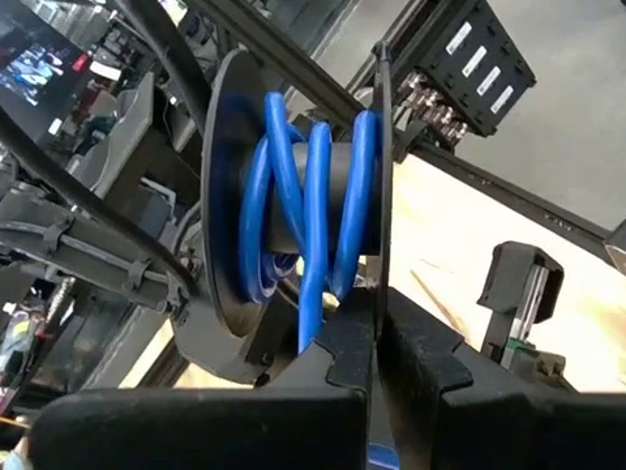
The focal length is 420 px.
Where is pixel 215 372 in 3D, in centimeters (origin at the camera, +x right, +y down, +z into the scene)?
(-4.6, 6.5, 19.9)

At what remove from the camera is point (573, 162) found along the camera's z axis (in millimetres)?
1169

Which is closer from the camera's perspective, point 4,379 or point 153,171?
point 153,171

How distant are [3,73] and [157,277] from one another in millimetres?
956

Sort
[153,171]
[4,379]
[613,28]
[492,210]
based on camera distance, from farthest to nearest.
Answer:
[4,379], [613,28], [153,171], [492,210]

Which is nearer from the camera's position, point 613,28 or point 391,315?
point 391,315

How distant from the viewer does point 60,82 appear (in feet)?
3.551

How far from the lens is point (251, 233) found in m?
0.105

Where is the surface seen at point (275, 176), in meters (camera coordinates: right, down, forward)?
(-0.009, -0.014, 0.105)

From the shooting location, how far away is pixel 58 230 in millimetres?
305

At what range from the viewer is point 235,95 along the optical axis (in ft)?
0.343

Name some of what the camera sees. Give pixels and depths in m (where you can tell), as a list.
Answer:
- cords (307,210)
- black spool (223,248): 0.102 m

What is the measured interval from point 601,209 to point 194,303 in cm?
114.4

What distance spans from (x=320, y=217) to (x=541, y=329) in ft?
0.866

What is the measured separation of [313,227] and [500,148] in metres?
1.480

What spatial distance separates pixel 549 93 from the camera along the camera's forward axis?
1352mm

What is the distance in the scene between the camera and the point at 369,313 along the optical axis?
8.6cm

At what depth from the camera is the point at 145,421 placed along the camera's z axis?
0.035 meters
